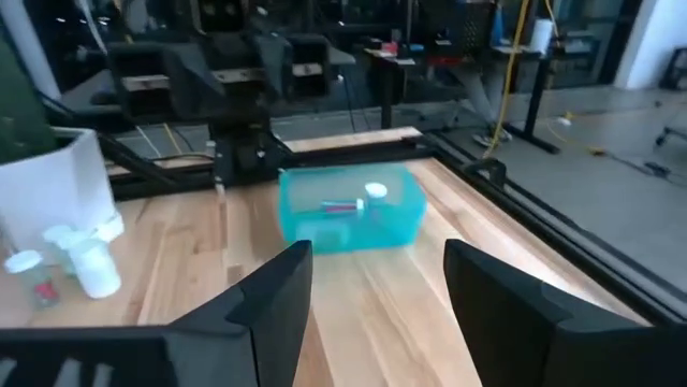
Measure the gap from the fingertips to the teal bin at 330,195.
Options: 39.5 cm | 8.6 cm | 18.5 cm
39.5 cm

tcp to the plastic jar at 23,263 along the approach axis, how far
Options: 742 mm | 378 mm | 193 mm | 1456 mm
193 mm

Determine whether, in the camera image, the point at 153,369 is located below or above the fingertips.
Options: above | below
below

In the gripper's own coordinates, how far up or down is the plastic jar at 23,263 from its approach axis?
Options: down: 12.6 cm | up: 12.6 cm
down: 12.6 cm

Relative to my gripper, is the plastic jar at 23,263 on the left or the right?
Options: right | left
left

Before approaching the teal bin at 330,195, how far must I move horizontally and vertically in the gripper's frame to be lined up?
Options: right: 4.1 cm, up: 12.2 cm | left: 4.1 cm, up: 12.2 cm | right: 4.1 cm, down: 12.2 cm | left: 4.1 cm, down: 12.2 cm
left: 4.1 cm, down: 12.2 cm

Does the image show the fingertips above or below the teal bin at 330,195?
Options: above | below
below

